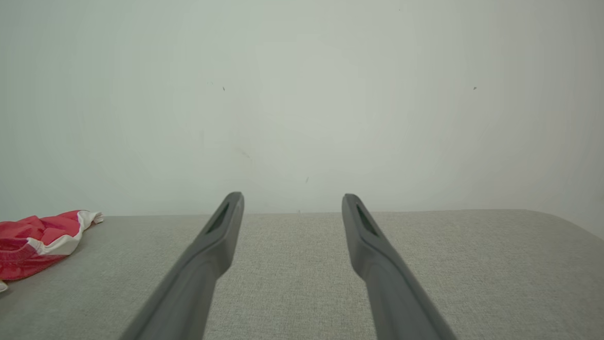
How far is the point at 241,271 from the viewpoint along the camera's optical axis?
0.299 metres

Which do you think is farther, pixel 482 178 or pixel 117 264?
pixel 482 178

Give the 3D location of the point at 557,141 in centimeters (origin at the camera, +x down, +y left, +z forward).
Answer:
(-6.2, -55.2, 53.8)

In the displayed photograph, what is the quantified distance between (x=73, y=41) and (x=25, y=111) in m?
0.297

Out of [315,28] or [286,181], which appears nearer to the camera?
[315,28]

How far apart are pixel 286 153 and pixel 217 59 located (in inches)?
10.53

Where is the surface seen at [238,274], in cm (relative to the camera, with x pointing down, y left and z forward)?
(12.6, 7.7, 29.4)

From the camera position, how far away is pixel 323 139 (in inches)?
24.04

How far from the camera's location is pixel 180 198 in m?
0.713

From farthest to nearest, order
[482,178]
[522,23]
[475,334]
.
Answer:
[482,178] → [522,23] → [475,334]

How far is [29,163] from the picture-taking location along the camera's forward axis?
763 millimetres

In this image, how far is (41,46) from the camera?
637mm

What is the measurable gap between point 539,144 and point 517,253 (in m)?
0.382

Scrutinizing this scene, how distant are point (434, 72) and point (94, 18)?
79.8cm

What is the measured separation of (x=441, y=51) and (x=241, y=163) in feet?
1.679

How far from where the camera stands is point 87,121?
0.687m

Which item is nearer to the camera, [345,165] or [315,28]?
[315,28]

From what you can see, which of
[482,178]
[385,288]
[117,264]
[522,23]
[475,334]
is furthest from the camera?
[482,178]

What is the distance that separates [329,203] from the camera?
2.153 feet

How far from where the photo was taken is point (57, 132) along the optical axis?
71.2 centimetres

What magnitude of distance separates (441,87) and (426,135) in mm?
102

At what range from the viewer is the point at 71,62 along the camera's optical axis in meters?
0.641

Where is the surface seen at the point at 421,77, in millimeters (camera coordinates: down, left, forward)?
(-195, -252, 544)
